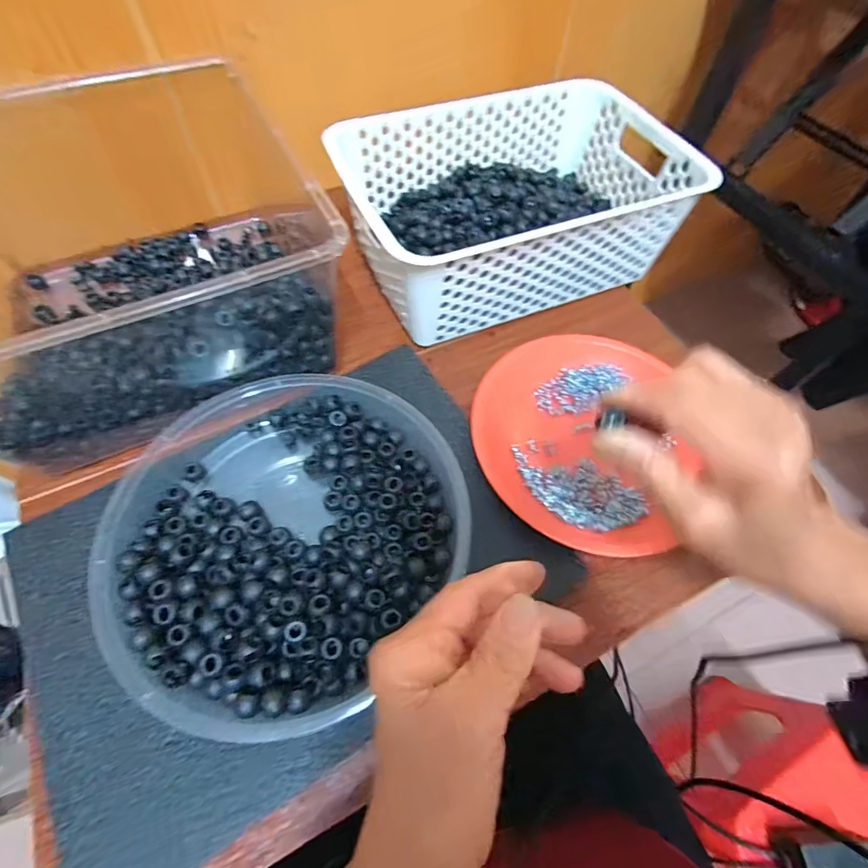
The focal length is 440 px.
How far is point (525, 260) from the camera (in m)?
0.385
